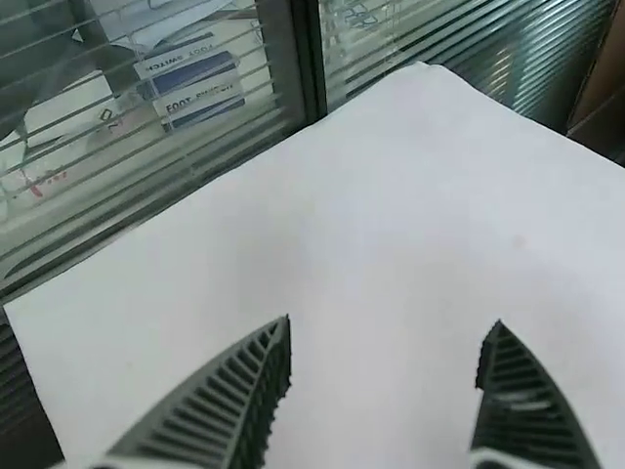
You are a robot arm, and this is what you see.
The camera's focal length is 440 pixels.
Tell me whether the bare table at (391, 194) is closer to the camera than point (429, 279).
No.
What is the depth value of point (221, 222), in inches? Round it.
19 in.
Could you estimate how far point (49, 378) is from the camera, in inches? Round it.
15 in.
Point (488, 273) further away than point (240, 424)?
Yes.
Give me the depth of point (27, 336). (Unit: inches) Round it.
16 in.
